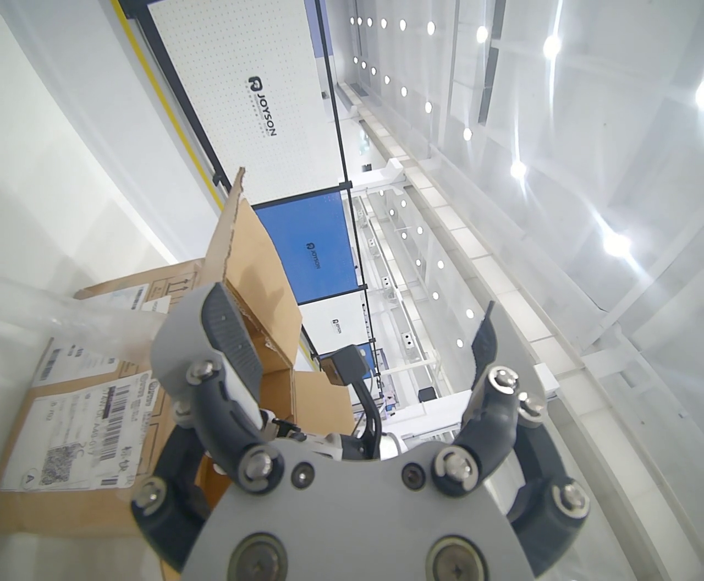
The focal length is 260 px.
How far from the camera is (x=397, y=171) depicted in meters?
7.693

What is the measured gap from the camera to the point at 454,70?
555.4cm

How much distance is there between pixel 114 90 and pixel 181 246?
2.791 feet

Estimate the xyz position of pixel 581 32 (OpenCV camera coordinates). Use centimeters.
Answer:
(312.4, -363.7, 317.0)

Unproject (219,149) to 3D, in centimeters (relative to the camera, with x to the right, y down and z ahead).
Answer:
(-111.9, -112.7, 203.6)

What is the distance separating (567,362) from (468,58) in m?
6.244

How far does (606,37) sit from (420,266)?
6035 millimetres

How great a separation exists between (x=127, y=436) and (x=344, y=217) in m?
2.638

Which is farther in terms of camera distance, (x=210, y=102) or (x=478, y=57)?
(x=478, y=57)

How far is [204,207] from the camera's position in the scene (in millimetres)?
1980

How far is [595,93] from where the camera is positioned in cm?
333.4

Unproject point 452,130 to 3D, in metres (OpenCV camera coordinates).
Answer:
(2.284, -3.921, 6.311)

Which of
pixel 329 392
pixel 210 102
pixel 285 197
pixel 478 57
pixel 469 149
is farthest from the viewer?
pixel 469 149

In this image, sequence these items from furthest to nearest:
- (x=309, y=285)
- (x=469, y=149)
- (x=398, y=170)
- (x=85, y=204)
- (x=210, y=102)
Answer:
(x=398, y=170), (x=469, y=149), (x=309, y=285), (x=210, y=102), (x=85, y=204)

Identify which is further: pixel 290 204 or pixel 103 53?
pixel 290 204

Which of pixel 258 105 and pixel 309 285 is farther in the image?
pixel 309 285

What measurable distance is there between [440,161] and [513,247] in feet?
10.458

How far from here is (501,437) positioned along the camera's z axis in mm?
66

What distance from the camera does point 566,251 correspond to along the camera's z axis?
14.664 feet

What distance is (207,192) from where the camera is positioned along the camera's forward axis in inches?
81.31

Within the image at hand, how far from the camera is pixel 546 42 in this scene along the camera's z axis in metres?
3.656

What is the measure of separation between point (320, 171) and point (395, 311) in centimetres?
580.2

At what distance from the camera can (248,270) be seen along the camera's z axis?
1.200 feet
